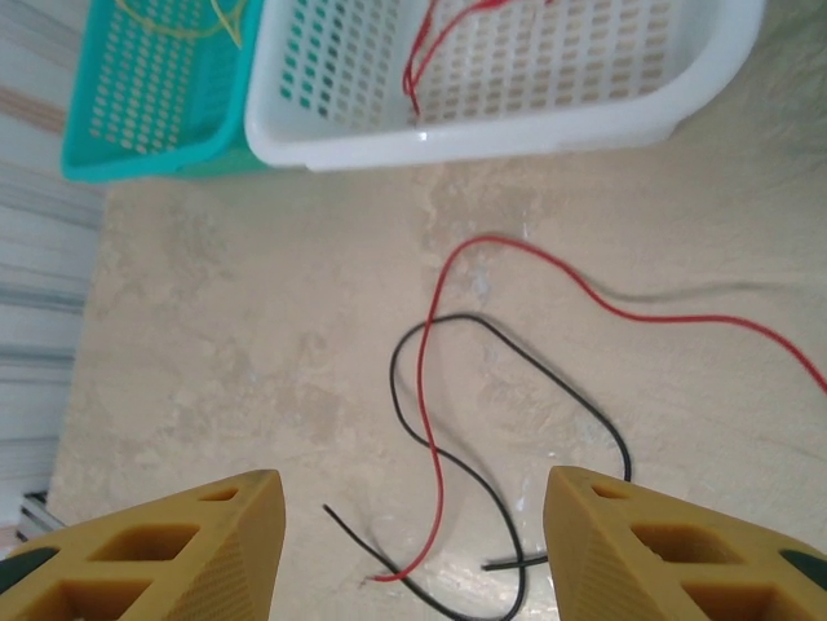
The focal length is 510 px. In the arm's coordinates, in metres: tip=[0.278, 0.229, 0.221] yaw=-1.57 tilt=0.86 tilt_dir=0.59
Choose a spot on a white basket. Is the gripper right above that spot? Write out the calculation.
White basket: pixel (517, 130)
Spot straight below the gripper: (635, 445)
Gap right in the picture ≈ -0.014 m
Gap up in the picture ≈ 0.129 m
Picture right, in the arm's axes = (cos(yaw), sin(yaw)) = (cos(-1.57), sin(-1.57)) = (0.001, -1.000)
Picture up, in the arm's axes = (-sin(yaw), cos(yaw)) = (1.000, 0.001)
Move = gap right × picture right + gap up × picture up = -0.014 × (0.001, -1.000) + 0.129 × (1.000, 0.001) = (0.129, 0.014) m
Goal = tip + move = (0.278, 0.229) + (0.129, 0.014) = (0.407, 0.243) m
Distance to move = √(0.129² + 0.014²) = 0.130 m
Lined up (within 0.02 m)? 0.130 ≥ 0.02, so no
